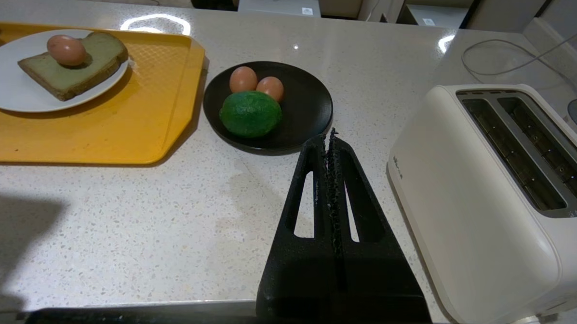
The black dish seen at (x=303, y=108) closer than 39 cm to the lens?
A) No
B) Yes
A)
Length of the straight line joining the black dish seen at (x=303, y=108) and the cream toaster seen at (x=473, y=204)?
A) 62.7 cm
B) 29.3 cm
B)
Next, the distance between the surface at (x=139, y=304) and the surface at (x=32, y=213).
A) 17.4 cm
B) 12.1 cm
A)
